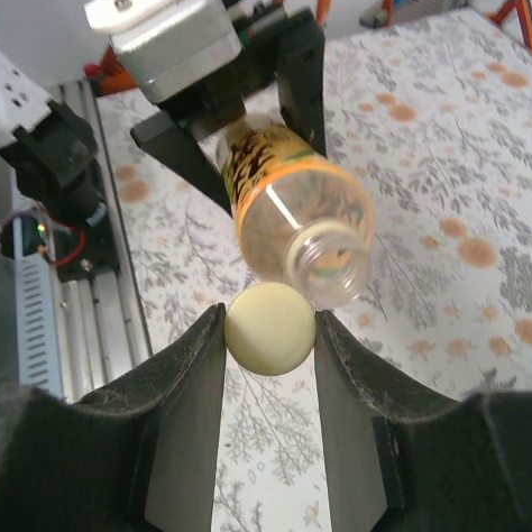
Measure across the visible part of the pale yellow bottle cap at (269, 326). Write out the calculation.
Actual span ≈ 3.0 cm
Opposite edges: (269, 282), (269, 376)
Span in the image = 376 − 282 = 94 px
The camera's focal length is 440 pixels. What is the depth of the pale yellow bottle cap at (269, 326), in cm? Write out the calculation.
Distance from the camera = focal length × actual span ÷ span in the image = 440 × 3.0 ÷ 94 = 14.0 cm
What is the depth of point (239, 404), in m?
0.421
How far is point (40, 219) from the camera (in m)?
0.558
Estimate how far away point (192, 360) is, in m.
0.097
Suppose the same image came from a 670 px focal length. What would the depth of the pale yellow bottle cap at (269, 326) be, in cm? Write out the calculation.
Distance from the camera = focal length × actual span ÷ span in the image = 670 × 3.0 ÷ 94 = 21.4 cm
